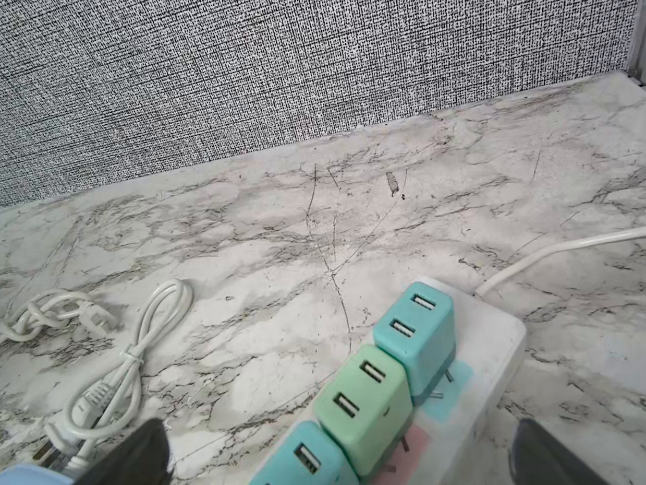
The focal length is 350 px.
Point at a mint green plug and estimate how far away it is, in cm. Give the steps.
Pixel: (363, 405)
Opposite edges: (337, 442), (402, 366)
Apparent size = sqrt((402 - 337)^2 + (442 - 366)^2) = 100 px
True size: about 4.1 cm
Depth = focal length * true size / apparent size = 350 * 4.1 / 100 = 14.3 cm
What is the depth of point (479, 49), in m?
0.481
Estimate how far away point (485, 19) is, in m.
0.459
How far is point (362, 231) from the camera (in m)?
0.359
